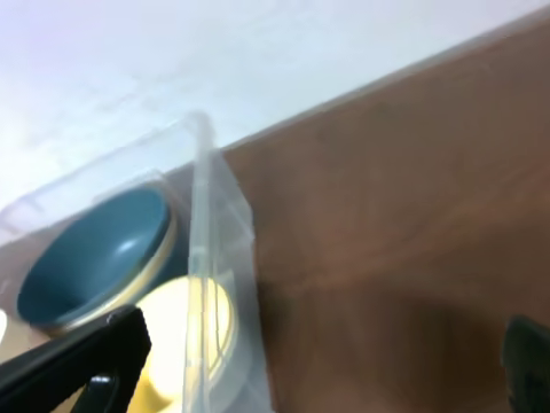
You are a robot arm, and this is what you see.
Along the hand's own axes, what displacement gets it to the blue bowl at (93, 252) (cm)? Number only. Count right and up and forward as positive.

[-25.7, -15.1, 28.3]

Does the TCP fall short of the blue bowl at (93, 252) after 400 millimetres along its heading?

No

